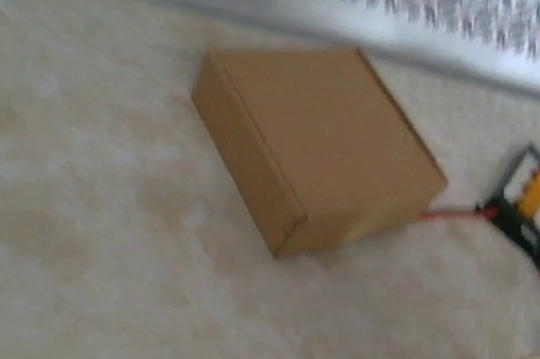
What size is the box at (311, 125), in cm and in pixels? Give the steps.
Actual size: about 16.1 cm
Edge pixels: (273, 51), (367, 233)
Size in pixels = sqrt((367 - 273)^2 + (233 - 51)^2) = 205 px
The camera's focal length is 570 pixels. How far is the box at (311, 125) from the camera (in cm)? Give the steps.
Distance = focal length * actual size / size in pixels = 570 * 16.1 / 205 = 44.8 cm
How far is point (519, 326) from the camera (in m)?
0.502
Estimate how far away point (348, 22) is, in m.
0.613
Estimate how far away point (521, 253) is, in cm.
56.2
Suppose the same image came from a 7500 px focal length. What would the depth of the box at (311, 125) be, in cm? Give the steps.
Distance = focal length * actual size / size in pixels = 7500 * 16.1 / 205 = 589.0 cm
